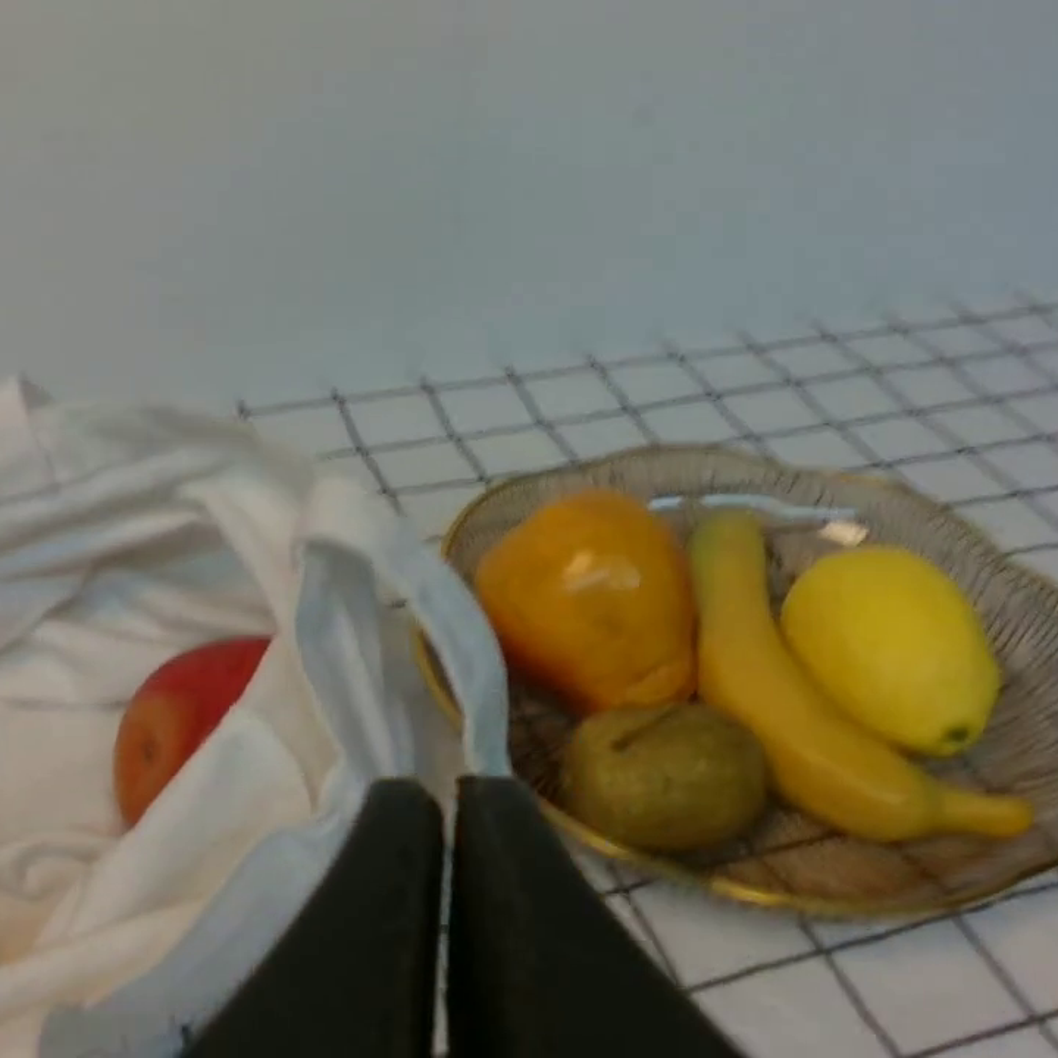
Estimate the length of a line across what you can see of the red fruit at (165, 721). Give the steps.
True size: about 5.7 cm
Edge pixels: (114, 782), (237, 638)
Apparent size = sqrt((237 - 114)^2 + (782 - 638)^2) = 189 px
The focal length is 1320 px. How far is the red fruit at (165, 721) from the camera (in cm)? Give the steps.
Distance from the camera = focal length * true size / apparent size = 1320 * 5.7 / 189 = 39.8 cm
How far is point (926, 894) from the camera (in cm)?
40.3
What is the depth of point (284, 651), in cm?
36.2
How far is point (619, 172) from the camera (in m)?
0.631
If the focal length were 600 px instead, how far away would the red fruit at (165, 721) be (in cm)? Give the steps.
Distance from the camera = focal length * true size / apparent size = 600 * 5.7 / 189 = 18.1 cm
